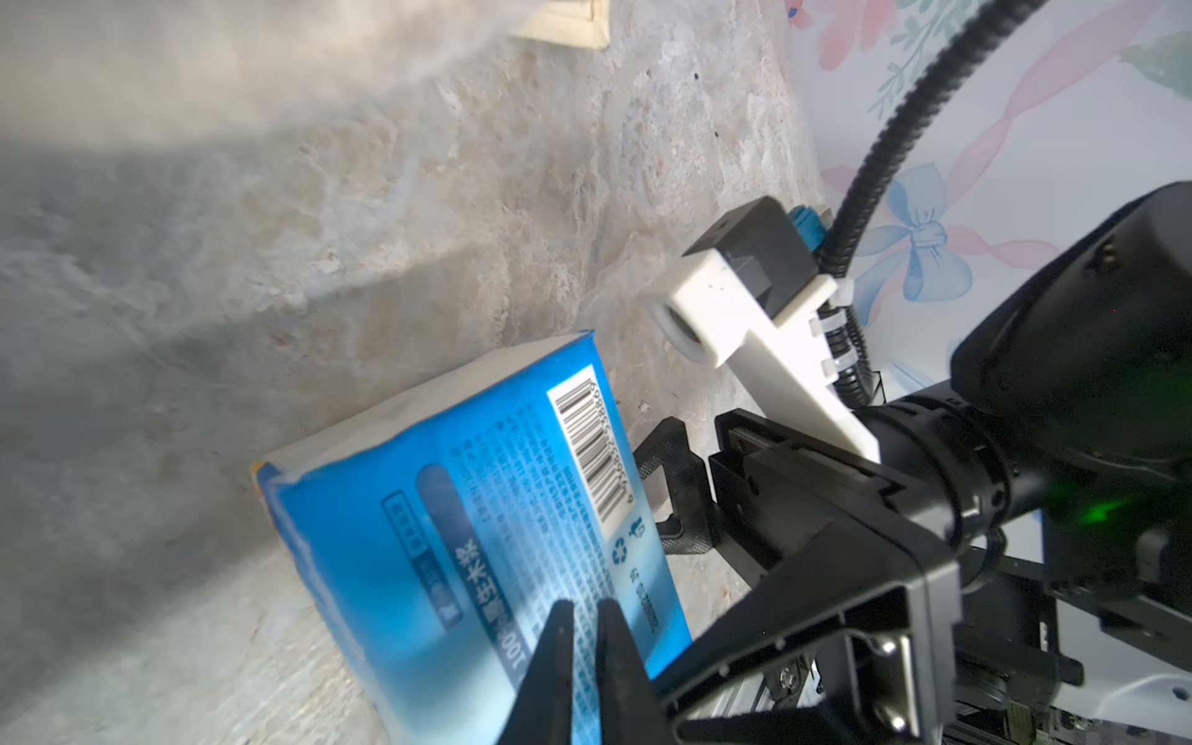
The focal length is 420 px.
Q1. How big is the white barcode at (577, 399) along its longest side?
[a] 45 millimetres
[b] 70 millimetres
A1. [a]

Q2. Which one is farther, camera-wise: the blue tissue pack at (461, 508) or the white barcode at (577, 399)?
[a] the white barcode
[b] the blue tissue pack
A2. [a]

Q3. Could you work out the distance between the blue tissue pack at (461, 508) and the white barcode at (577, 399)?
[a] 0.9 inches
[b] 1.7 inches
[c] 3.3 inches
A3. [b]

